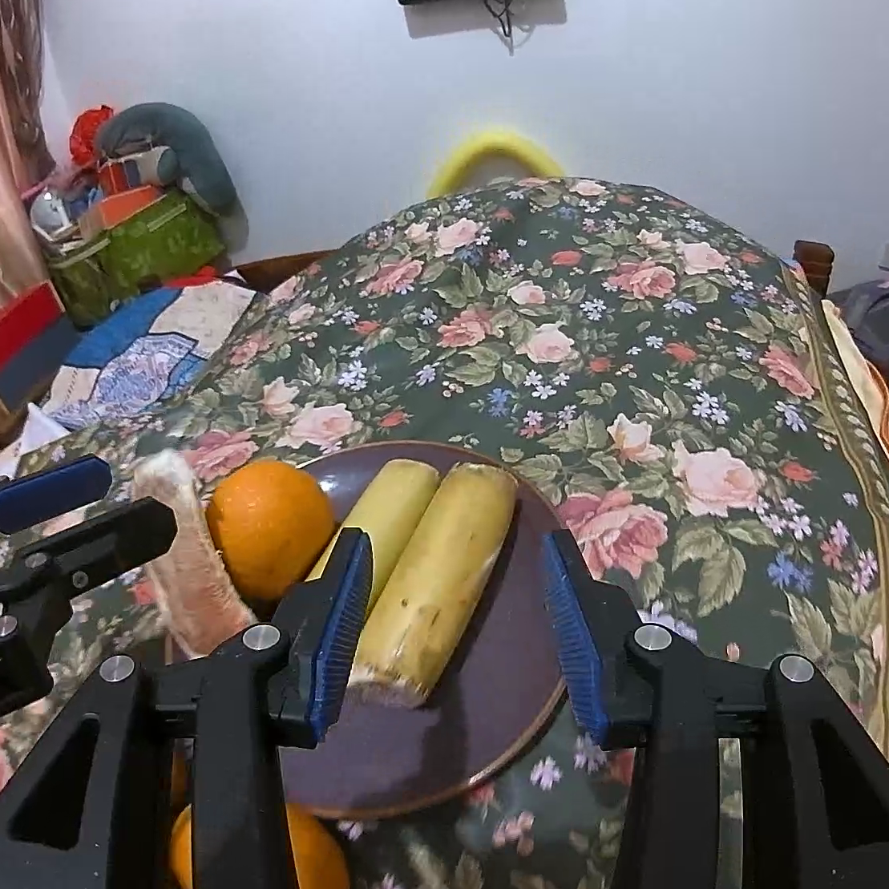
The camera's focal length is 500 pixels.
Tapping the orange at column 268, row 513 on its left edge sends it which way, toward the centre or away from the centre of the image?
toward the centre
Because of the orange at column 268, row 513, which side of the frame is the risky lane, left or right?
left
